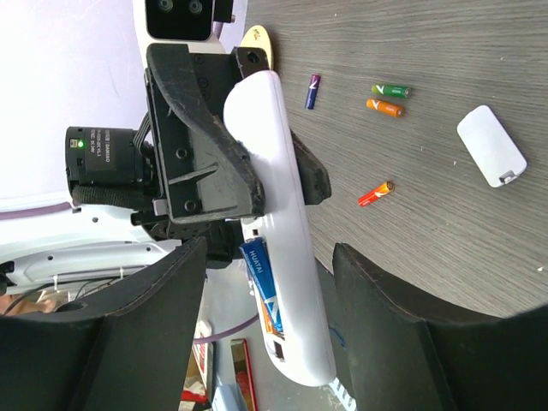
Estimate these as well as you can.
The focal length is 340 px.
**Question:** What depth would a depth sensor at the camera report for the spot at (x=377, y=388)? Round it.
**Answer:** 8 centimeters.

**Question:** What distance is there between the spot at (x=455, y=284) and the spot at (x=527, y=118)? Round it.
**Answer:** 13 centimeters.

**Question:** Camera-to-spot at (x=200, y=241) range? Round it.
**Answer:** 14 centimeters.

